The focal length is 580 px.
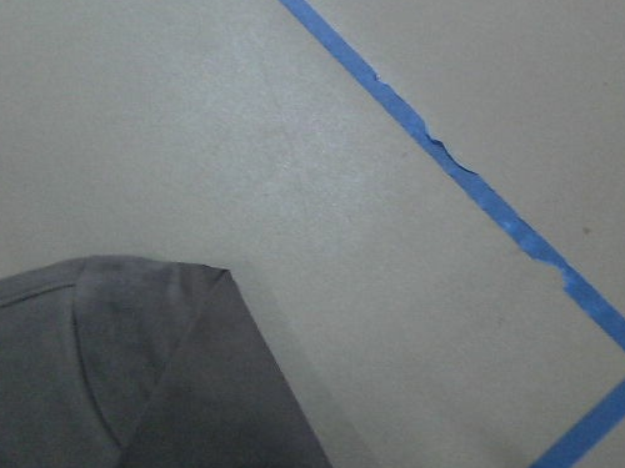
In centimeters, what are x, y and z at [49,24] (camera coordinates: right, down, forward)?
(-14.4, -11.5, 32.5)

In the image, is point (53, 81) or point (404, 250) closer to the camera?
point (404, 250)

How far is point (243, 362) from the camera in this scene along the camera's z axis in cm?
24.1

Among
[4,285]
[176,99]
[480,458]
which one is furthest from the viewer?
[176,99]

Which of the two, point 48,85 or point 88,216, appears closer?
point 88,216

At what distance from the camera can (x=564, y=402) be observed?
0.723 ft

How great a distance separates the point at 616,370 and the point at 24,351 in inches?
9.83

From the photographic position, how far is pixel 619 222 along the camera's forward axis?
24.1 cm

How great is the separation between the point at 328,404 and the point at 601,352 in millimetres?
112

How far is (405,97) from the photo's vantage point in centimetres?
27.7

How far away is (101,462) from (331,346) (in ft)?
0.342

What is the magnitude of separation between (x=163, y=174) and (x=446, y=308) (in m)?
0.148

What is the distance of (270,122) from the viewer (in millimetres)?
284

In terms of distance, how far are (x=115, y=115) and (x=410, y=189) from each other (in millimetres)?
154

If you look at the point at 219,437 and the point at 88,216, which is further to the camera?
the point at 88,216

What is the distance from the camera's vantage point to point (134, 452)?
0.778ft

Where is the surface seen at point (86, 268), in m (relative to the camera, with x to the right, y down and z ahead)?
(-0.103, 0.016, 0.270)

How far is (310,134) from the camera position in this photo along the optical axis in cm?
27.9

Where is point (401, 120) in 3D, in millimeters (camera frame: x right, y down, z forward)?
(42, -54, 273)

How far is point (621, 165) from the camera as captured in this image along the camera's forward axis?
249mm

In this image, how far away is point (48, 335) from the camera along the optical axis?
0.262 metres

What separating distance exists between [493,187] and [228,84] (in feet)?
0.462

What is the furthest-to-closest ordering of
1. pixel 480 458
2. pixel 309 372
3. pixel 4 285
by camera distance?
1. pixel 4 285
2. pixel 309 372
3. pixel 480 458
